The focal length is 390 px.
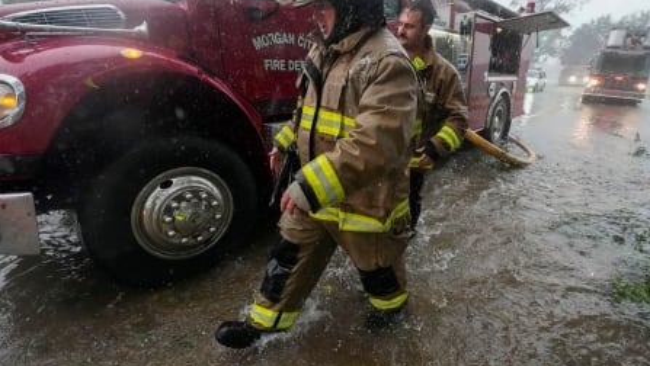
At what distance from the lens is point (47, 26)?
2249 millimetres

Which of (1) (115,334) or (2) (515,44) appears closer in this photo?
(1) (115,334)

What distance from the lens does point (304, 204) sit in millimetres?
1404

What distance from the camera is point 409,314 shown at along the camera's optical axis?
2296 millimetres

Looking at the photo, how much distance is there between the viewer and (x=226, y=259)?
116 inches

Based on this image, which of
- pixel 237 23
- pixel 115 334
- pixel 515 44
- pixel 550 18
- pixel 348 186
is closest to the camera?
pixel 348 186

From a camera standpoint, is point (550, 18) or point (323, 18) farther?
point (550, 18)

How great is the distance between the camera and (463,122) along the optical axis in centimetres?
268

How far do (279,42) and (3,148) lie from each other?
1777 mm

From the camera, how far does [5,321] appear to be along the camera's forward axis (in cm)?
240

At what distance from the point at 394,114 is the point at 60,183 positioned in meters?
1.91

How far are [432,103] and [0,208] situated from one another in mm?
2531

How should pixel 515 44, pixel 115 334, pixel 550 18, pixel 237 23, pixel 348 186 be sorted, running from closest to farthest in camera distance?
pixel 348 186 → pixel 115 334 → pixel 237 23 → pixel 550 18 → pixel 515 44

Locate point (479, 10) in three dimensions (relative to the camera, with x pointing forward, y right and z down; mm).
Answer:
(5369, 2208, -2449)

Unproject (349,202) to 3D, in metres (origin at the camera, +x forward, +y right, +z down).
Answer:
(1.71, 0.12, 0.09)

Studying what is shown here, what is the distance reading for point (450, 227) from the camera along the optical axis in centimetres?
351

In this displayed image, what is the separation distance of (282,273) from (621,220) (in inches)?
142

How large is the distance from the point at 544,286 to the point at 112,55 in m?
2.98

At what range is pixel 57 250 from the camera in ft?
10.5

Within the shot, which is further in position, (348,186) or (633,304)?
(633,304)

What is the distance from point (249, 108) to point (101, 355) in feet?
5.65

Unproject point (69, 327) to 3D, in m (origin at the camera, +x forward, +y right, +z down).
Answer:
(2.31, -1.42, 0.81)

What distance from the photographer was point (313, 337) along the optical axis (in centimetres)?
214
